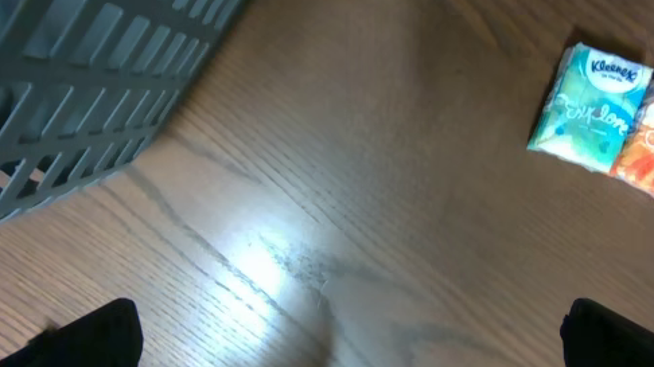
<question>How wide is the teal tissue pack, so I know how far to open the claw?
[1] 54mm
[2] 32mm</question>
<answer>1</answer>
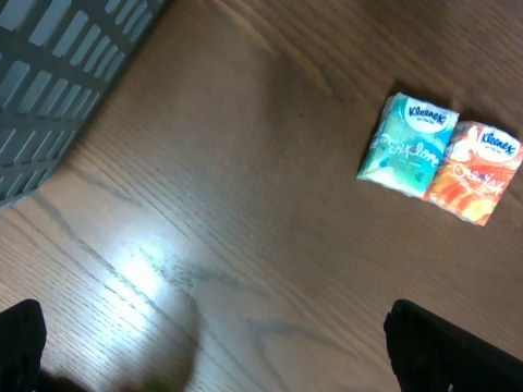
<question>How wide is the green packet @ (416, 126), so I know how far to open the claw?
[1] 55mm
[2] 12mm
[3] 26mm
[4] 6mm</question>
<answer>1</answer>
